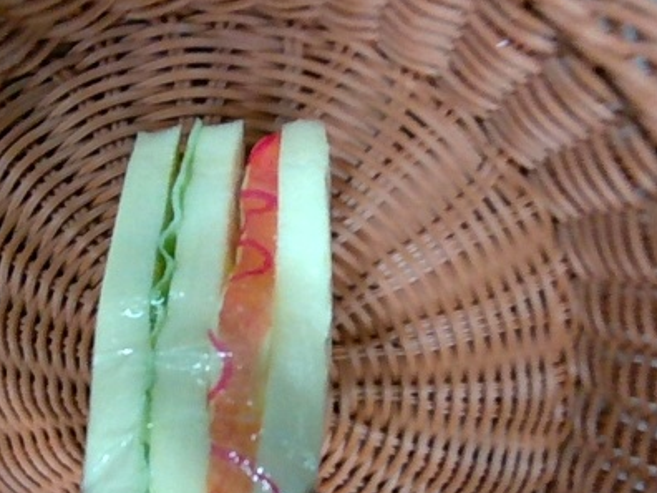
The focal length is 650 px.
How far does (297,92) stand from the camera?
0.178 meters

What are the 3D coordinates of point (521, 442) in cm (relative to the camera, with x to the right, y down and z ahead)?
(5.9, 6.0, 20.3)

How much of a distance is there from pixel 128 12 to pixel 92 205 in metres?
0.058

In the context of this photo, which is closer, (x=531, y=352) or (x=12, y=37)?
(x=12, y=37)

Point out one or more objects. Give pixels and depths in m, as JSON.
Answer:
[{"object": "sandwich", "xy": [211, 374], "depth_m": 0.130}, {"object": "wicker", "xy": [558, 241], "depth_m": 0.187}]

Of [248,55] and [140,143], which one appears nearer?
[140,143]

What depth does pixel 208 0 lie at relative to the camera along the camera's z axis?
170mm

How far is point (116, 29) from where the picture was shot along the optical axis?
0.177 m

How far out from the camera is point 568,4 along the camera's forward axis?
13.2cm

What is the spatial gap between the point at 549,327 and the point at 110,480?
0.129 m

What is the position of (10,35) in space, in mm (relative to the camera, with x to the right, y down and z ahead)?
(-87, -58, 170)

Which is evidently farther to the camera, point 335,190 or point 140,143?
point 335,190

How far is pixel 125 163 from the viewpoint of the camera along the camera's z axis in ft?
0.612

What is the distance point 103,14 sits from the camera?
173 mm

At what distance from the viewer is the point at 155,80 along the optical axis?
0.180 meters

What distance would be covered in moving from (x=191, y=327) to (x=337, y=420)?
8.5cm

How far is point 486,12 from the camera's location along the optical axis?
5.65 inches

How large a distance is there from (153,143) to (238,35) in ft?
0.145
